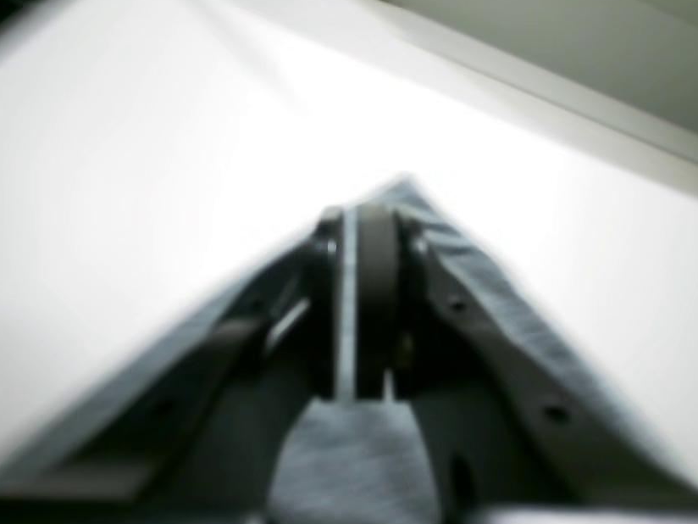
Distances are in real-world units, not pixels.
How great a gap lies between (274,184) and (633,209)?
0.346 m

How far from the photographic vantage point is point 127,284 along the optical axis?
10.73 inches

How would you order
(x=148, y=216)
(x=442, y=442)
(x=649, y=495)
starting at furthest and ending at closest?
(x=148, y=216), (x=442, y=442), (x=649, y=495)

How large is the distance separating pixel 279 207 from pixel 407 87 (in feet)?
0.670

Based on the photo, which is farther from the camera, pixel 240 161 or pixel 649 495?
pixel 240 161

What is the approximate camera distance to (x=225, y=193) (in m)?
0.326

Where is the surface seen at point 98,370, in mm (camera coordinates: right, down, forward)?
(-131, 57, 243)

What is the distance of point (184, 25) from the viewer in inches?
16.17

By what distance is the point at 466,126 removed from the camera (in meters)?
0.440

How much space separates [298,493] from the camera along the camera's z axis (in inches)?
9.01

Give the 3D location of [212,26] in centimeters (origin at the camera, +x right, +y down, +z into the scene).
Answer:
(-12.4, -21.4, 42.0)

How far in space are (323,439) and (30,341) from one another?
16.2cm

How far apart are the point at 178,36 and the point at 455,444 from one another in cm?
42.8

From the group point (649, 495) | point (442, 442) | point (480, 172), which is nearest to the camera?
point (649, 495)

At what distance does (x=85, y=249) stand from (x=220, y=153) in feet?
0.384

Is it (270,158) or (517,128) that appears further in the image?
(517,128)

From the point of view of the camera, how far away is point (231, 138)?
35.4 cm

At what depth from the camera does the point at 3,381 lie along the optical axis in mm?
229

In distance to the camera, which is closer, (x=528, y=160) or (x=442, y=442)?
(x=442, y=442)

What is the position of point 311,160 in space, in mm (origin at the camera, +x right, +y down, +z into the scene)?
(-30, -80, 364)

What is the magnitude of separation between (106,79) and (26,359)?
8.82 inches

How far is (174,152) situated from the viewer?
13.12 inches

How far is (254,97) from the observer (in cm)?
38.4
